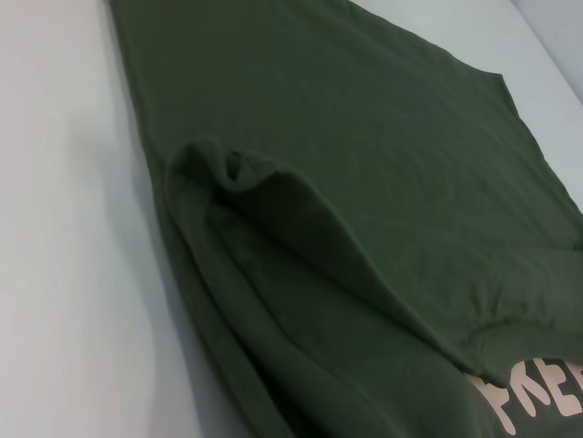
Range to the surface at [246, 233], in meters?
0.255

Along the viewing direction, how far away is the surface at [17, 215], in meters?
0.195

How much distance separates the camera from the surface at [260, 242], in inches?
10.1

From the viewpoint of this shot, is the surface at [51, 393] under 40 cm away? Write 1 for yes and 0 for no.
1

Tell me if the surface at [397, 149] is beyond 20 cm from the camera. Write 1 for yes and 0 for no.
1

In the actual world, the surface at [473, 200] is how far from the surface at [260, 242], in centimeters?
24.0

